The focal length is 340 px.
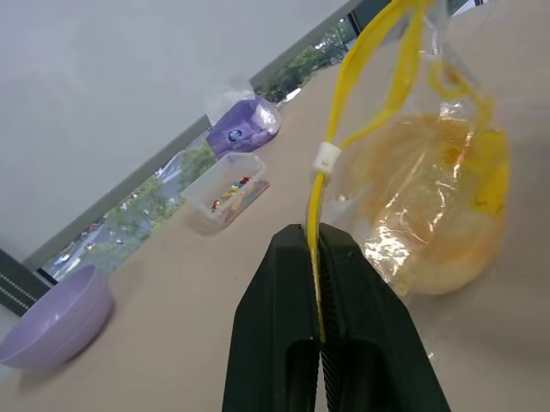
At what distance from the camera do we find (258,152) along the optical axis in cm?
53.5

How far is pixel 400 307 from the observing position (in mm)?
66

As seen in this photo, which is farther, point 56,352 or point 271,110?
point 271,110

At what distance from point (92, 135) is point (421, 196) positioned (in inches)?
26.00

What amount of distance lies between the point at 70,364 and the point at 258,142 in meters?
0.388

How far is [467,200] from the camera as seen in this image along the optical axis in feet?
0.490

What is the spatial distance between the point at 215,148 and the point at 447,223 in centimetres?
46.9

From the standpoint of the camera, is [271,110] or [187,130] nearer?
[271,110]

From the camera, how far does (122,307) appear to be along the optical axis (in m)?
0.384

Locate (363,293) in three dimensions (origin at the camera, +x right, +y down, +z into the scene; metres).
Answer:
(0.017, 0.017, 0.066)

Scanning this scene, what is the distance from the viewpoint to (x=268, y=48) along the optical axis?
825 mm

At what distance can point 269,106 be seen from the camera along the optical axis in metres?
0.581

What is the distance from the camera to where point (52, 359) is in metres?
0.331

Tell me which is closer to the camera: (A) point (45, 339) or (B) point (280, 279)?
(B) point (280, 279)

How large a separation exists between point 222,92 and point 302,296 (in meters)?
0.565

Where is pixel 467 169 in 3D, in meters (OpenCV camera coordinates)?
(0.085, -0.017, 0.150)

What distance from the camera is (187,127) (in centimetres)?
74.6
